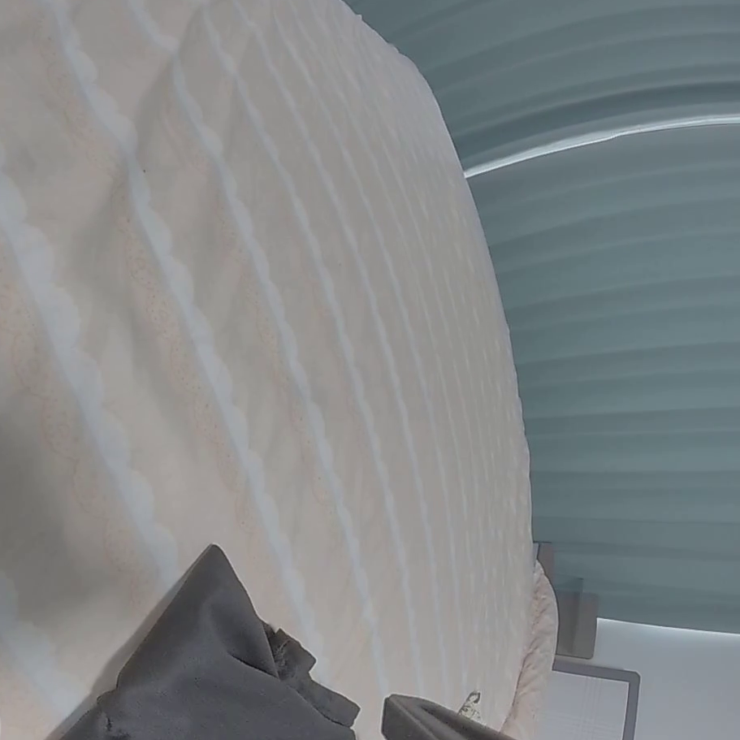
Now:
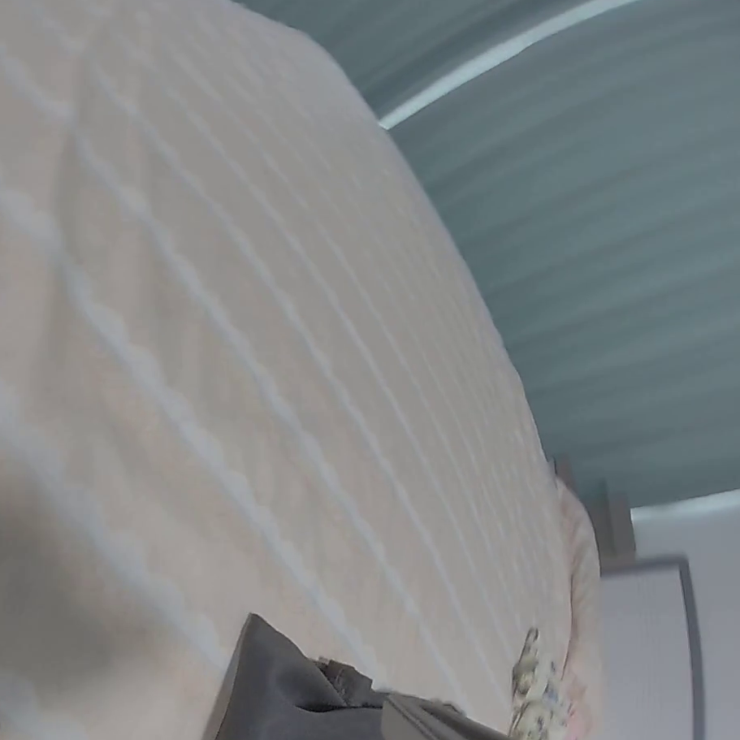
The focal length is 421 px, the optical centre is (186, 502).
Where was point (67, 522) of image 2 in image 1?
[63, 386]
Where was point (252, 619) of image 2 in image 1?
[212, 550]
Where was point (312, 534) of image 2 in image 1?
[294, 499]
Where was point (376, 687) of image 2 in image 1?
[314, 675]
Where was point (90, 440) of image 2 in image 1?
[109, 322]
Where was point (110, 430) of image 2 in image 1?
[130, 321]
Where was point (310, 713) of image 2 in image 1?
[240, 665]
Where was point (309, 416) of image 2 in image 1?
[320, 390]
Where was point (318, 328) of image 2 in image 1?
[351, 318]
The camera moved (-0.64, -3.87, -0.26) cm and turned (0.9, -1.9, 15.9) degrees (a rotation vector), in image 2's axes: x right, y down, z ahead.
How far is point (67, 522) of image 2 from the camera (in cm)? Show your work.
In image 1: (63, 386)
Lens distortion: small
With the camera's turn undone = (63, 386) rotated by (-0.9, 1.9, -15.9) degrees = (53, 430)
Parallax in y = 430 − 522 = -92 px
Pixels from centre = 430 − 502 = -72 px
Depth = (focal length × move down − pixels from centre × move ahead) / parallax = (421 × (-3.87) − (-72) × (-0.26)) / (-92) = (-1629.27 − 18.72) / (-92) = -1647.99 / (-92) = 17.9 cm
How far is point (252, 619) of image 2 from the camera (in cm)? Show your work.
In image 1: (212, 550)
Lens distortion: small
With the camera's turn undone = (212, 550) rotated by (-0.9, 1.9, -15.9) degrees = (239, 546)
Parallax in y = 546 − 619 = -73 px
Pixels from centre = 546 − 502 = 44 px
Depth = (focal length × move down − pixels from centre × move ahead) / parallax = (421 × (-3.87) − 44 × (-0.26)) / (-73) = (-1629.27 − (-11.44)) / (-73) = -1617.83 / (-73) = 22.2 cm
